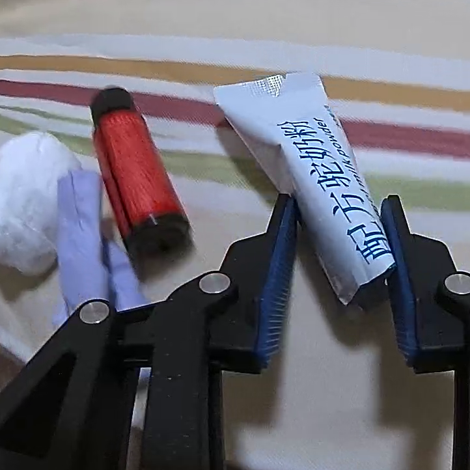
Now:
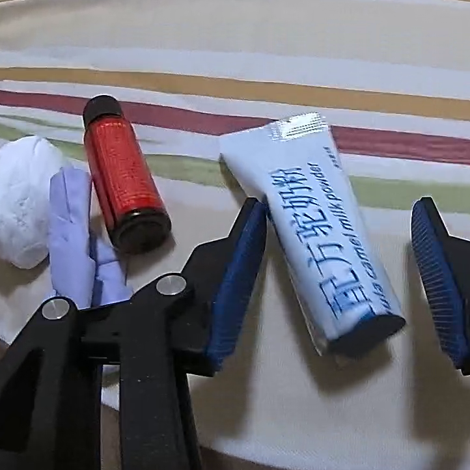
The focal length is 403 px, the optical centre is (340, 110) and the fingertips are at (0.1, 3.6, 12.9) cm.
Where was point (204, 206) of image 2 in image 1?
[225, 207]
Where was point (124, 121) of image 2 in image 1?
[136, 116]
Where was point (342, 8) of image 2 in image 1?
out of view
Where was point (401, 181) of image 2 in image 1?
[435, 181]
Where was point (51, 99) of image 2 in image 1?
[56, 89]
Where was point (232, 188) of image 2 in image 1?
[257, 187]
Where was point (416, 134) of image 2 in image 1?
[447, 130]
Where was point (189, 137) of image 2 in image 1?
[206, 131]
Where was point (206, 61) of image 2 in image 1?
[223, 49]
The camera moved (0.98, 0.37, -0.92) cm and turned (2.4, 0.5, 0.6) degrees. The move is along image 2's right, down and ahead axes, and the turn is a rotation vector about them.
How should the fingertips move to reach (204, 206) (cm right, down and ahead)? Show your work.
Match in image 1: (225, 207)
Lens distortion: too large to triangulate
Depth ≈ 13.8 cm
Right of the camera ≈ -5.0 cm
Down from the camera ≈ 3.5 cm
Offset = (right, down, depth) - fingertips = (-5.0, 3.5, 13.8) - (0.1, 3.6, 12.9) = (-5.1, -0.1, 0.9) cm
Between the fingers? no
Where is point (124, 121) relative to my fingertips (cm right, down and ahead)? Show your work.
Match in image 1: (136, 116)
Lens distortion: too large to triangulate
Depth ≈ 14.6 cm
Right of the camera ≈ -8.7 cm
Down from the camera ≈ 0.5 cm
Offset = (right, down, depth) - fingertips = (-8.7, 0.5, 14.6) - (0.1, 3.6, 12.9) = (-8.8, -3.1, 1.7) cm
Between the fingers? no
